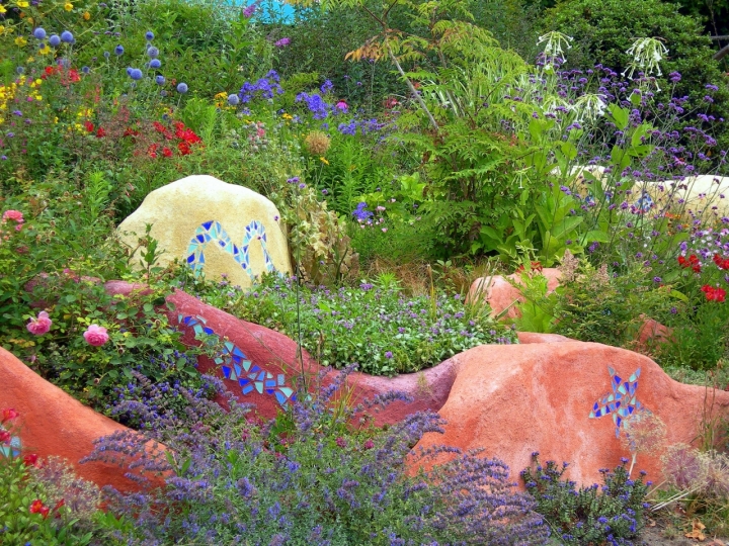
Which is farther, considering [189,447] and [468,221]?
[468,221]

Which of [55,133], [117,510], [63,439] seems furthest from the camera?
[55,133]

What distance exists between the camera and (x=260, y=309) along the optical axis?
471 cm

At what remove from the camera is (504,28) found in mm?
11820

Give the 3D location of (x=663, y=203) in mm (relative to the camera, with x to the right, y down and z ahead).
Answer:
(2929, -679, 7930)

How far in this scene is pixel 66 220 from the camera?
4.44 m

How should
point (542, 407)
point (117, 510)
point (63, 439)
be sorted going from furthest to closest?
1. point (542, 407)
2. point (63, 439)
3. point (117, 510)

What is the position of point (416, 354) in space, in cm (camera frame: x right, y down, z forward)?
(29, 46, 458)

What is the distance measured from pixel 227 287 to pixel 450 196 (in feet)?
8.13

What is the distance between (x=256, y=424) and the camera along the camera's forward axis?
4121mm

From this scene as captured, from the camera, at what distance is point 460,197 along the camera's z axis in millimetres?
6730

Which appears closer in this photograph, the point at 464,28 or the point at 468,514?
the point at 468,514

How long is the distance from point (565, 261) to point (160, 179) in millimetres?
2905

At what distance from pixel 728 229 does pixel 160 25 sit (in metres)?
6.18

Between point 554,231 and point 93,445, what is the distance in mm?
4112

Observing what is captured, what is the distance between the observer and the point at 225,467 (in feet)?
10.0

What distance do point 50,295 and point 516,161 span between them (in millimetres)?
3789

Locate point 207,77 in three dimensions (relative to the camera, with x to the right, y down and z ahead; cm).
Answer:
(-169, -211, 871)

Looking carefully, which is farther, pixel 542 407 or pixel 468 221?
pixel 468 221

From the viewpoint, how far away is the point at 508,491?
342 centimetres

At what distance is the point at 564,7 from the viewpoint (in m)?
12.2

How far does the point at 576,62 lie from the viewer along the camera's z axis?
1062cm

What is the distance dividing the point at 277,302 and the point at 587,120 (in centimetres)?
536
